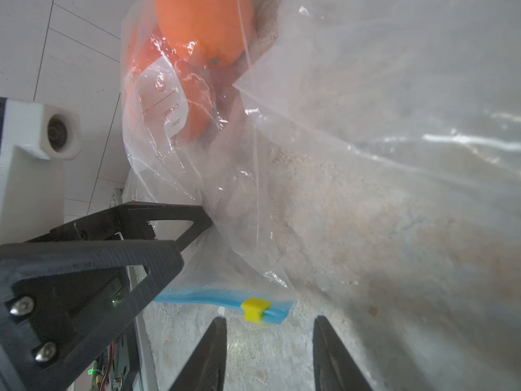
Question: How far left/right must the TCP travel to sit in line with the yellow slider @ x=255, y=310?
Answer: left 9 millimetres

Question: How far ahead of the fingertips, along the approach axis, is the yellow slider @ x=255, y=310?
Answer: 22 millimetres

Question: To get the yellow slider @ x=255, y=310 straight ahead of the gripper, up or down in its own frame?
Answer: down

